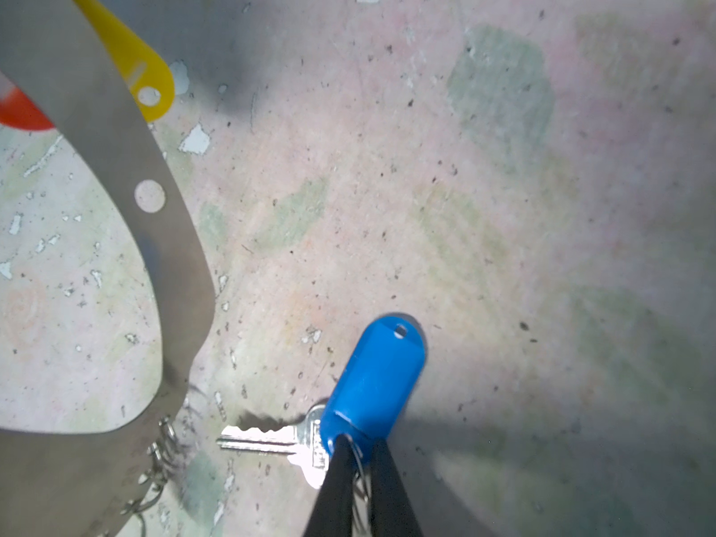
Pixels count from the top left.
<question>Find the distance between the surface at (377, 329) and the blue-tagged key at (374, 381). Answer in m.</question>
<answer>0.015m</answer>
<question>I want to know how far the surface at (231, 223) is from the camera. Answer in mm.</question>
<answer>128mm</answer>
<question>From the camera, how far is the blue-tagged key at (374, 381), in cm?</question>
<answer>9.4cm</answer>
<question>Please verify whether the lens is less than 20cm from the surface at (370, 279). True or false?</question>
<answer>true</answer>
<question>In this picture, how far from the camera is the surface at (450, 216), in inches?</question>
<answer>4.0in</answer>
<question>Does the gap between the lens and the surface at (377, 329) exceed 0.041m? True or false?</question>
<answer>true</answer>
